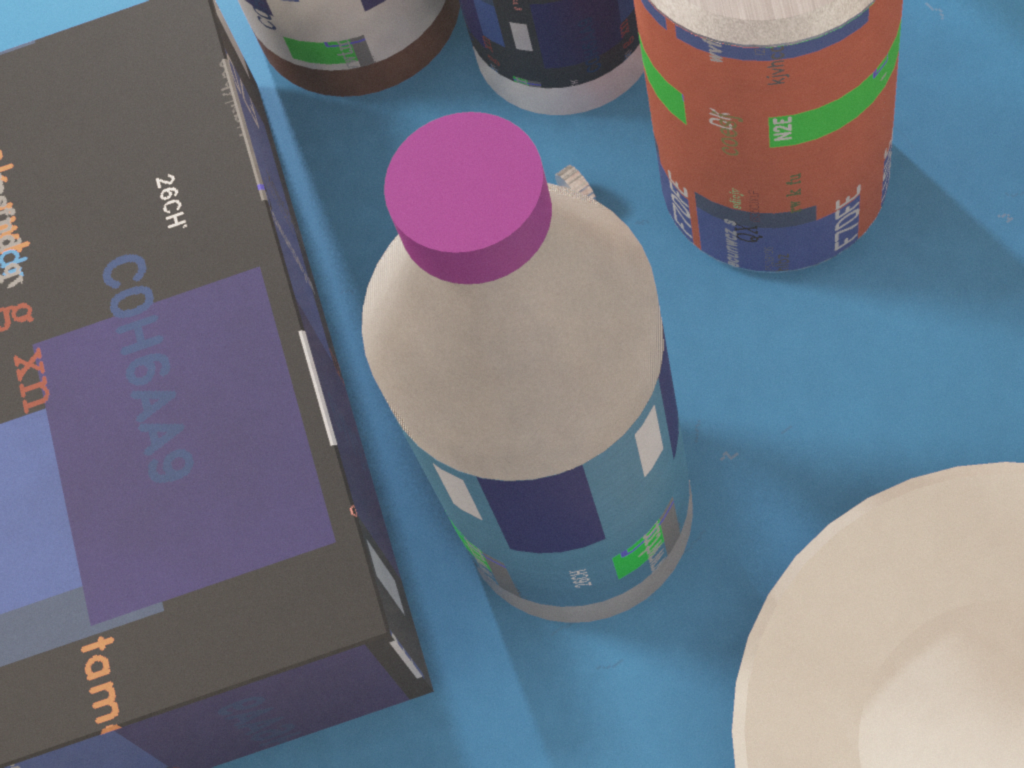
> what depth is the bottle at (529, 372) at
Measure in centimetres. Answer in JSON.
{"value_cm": 36.3}
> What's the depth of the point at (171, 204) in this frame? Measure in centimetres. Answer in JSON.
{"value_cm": 49.5}
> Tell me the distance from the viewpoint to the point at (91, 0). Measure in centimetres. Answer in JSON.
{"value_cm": 60.0}
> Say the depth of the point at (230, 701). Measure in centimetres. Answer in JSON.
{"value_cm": 44.5}
